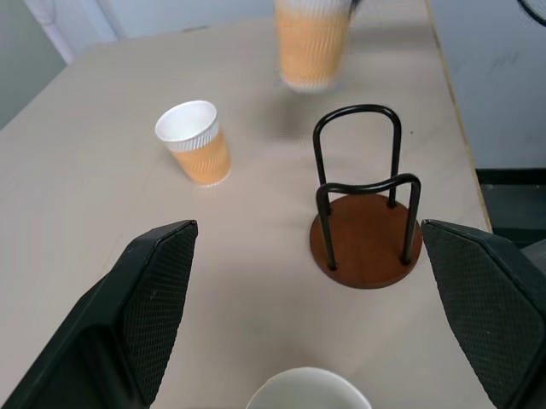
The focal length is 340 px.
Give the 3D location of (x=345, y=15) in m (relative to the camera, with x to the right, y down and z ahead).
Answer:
(0.054, -0.143, 0.250)

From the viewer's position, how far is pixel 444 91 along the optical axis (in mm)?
427

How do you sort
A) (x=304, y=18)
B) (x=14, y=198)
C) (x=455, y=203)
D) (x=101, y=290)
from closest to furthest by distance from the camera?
(x=101, y=290)
(x=304, y=18)
(x=455, y=203)
(x=14, y=198)

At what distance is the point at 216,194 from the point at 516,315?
36.4cm

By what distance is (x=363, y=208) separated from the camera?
0.336 metres

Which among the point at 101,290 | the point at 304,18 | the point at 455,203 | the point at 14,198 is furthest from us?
the point at 14,198

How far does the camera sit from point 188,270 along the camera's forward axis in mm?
96

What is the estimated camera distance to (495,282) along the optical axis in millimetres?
69

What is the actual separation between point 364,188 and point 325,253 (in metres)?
0.118

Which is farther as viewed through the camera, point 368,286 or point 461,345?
point 368,286

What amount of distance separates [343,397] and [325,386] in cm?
1.1

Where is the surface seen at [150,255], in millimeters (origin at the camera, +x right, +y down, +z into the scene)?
(-26, 11, 72)

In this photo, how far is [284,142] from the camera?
16.94 inches

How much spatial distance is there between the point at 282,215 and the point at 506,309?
30.0cm

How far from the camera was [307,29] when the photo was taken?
25.2 centimetres

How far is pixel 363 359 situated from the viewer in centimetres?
26.2

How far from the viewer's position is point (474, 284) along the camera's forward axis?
0.251 ft

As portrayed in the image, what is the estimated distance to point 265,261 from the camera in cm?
33.4

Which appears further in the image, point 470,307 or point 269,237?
point 269,237

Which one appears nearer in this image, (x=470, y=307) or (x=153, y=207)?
(x=470, y=307)

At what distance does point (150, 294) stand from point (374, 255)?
0.262m

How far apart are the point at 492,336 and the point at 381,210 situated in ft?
0.879

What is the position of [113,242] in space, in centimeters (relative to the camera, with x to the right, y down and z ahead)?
(-19.0, 4.3, 39.9)
